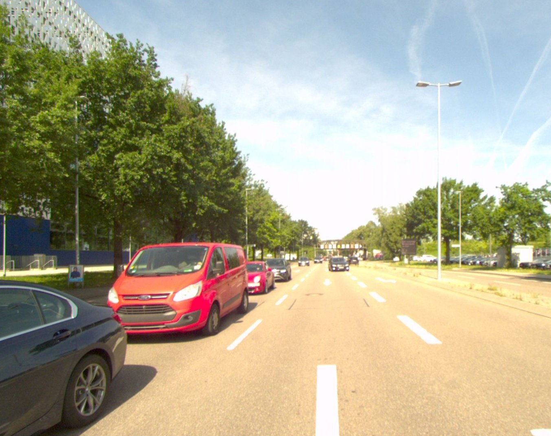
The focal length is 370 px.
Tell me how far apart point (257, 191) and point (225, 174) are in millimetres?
20621

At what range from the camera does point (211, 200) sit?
33.1m

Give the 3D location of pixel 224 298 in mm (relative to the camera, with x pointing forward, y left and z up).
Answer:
(8382, 1068, -1811)

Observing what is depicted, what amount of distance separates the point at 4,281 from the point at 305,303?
20137mm

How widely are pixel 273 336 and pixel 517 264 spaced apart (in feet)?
137

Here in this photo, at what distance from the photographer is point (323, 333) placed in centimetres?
772

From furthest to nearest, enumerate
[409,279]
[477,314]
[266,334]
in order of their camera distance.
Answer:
[409,279] → [477,314] → [266,334]

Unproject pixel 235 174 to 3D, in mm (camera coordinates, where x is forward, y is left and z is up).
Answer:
(38305, 3600, 4154)

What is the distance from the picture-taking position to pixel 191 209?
26911 mm

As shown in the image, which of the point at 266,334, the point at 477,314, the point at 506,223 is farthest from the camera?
the point at 506,223

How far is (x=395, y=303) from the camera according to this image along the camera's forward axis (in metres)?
11.6

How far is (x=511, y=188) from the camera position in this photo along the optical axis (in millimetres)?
34368

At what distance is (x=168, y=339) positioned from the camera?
21.8 ft

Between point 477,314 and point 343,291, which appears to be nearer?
point 477,314

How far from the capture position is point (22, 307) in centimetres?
342

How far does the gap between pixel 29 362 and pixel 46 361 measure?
0.17 metres

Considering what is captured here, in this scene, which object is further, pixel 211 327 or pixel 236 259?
pixel 236 259

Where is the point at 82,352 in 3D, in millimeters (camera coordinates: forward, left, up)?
(3767, 1821, -1315)

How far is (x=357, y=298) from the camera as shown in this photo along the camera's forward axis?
13.8 metres

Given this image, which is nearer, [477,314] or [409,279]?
[477,314]

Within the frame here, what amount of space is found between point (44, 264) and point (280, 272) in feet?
84.2

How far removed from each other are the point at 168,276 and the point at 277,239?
62.8 metres

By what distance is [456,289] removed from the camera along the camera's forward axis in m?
13.5
